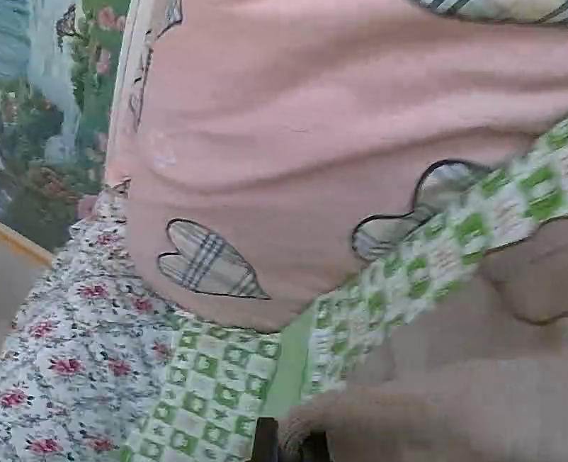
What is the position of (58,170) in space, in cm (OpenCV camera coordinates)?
(-59.7, -18.6, 106.3)

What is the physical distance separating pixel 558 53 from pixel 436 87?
11.2 centimetres

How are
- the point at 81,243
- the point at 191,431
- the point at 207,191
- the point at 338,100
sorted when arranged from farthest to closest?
the point at 81,243 → the point at 191,431 → the point at 207,191 → the point at 338,100

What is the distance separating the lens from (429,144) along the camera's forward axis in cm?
38.9

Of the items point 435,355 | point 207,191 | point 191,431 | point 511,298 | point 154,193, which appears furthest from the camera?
point 191,431

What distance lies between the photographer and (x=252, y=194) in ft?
1.645

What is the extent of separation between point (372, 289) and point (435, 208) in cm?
12.7

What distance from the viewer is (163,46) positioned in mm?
448

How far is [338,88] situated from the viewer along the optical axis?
37.7 centimetres

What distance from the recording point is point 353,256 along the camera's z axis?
53.0 cm

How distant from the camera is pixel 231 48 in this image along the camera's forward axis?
388 mm

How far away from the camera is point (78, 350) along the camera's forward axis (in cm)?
69.3

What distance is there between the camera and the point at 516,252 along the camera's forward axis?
29.4 cm

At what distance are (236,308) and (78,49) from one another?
23.25 inches

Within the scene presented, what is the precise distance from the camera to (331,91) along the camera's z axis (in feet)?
1.253

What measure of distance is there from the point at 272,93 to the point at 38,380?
599 mm

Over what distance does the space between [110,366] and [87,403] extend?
83mm

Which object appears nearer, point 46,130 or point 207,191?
point 207,191

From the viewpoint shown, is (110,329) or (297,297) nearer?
(297,297)

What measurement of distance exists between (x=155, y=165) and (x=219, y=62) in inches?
7.75

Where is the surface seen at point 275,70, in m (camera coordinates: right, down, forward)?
(-0.007, -0.149, 0.386)

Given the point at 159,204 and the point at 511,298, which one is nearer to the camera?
the point at 511,298

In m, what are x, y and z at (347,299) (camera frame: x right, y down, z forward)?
(0.081, 0.087, 0.554)
